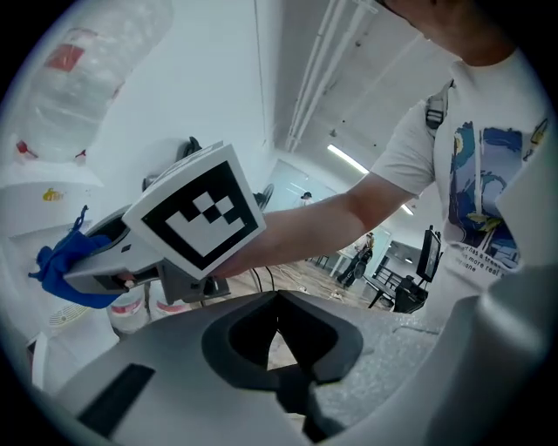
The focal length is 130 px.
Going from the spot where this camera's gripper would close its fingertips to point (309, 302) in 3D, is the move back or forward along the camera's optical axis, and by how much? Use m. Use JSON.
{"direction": "back", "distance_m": 0.031}

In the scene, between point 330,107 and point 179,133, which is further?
point 330,107

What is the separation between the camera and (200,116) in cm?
67.7

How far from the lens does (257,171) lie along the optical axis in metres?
2.905

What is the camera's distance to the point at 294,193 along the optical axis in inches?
147.95

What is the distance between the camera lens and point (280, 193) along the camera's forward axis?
3.747m

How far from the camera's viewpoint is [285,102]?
201.1 centimetres

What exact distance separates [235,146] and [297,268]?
102.58 inches

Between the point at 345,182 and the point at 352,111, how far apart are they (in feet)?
7.155

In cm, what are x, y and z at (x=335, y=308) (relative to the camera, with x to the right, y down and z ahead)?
(3.6, 5.4, 7.0)

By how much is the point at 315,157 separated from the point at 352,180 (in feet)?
4.661

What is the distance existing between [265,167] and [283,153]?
0.760 metres

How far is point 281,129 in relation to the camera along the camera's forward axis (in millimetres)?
2734

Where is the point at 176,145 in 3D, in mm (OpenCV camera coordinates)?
(-653, -495, 647)

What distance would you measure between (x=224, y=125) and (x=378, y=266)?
18.900 ft

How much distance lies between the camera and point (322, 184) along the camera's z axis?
3750 mm

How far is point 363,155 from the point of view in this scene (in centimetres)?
282.6

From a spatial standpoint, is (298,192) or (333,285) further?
(298,192)

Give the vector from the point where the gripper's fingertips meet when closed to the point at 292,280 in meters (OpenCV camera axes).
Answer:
(0.248, 1.006, 2.148)

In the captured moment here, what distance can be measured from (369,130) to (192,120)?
128.67 inches

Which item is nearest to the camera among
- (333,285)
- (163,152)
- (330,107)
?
(163,152)

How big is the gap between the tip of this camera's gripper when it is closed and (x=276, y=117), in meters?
2.861

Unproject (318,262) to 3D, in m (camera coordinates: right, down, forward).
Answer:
(1.240, 1.234, 3.857)

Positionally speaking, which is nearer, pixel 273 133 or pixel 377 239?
pixel 273 133

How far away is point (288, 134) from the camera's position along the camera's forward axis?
2775mm

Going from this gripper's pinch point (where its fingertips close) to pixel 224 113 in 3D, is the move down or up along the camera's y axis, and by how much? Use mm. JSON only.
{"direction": "up", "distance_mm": 990}

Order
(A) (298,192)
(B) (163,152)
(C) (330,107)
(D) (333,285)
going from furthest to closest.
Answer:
(A) (298,192)
(D) (333,285)
(C) (330,107)
(B) (163,152)
